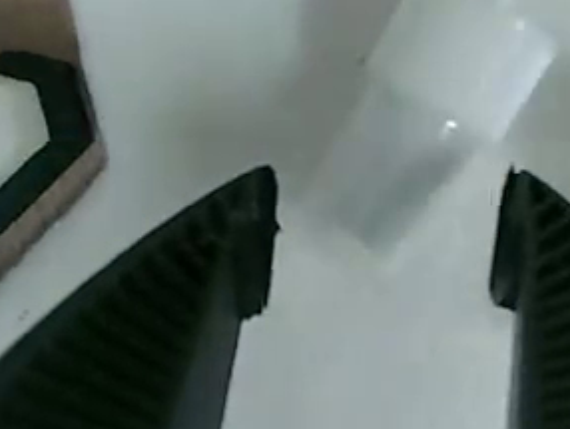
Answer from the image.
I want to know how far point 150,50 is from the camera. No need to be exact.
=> 16 cm
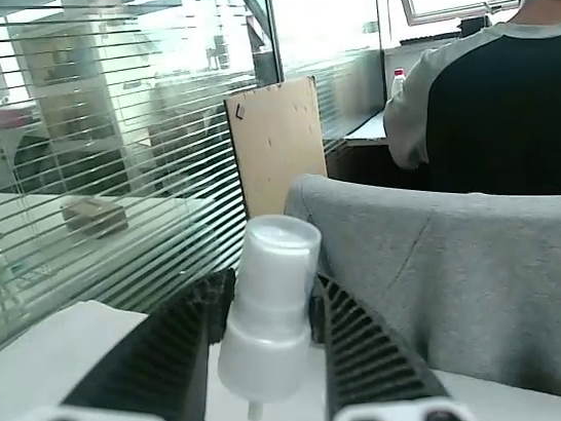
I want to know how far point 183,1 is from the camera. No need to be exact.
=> 90 cm
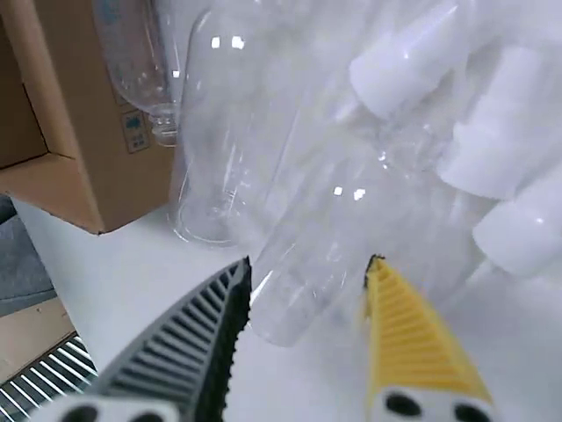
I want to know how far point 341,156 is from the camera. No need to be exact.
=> 16 cm
